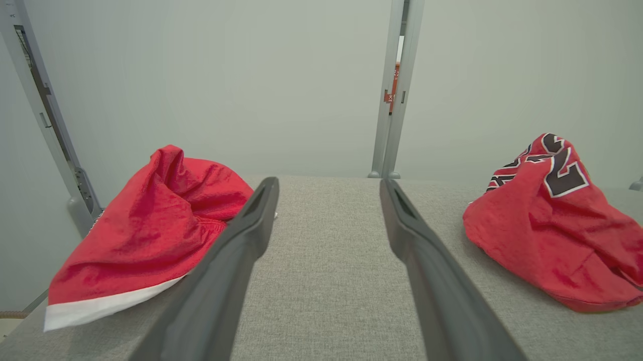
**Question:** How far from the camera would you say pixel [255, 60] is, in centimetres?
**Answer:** 66.2 centimeters

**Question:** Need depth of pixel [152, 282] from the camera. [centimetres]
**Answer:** 21.0 centimeters

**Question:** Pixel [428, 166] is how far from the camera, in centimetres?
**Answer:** 80.3 centimeters

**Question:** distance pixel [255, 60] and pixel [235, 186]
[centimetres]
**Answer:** 47.9 centimeters

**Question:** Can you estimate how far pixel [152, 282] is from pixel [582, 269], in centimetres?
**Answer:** 41.9 centimeters

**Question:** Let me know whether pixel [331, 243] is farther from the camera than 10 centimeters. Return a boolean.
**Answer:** true

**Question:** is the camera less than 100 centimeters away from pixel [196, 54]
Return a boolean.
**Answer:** true

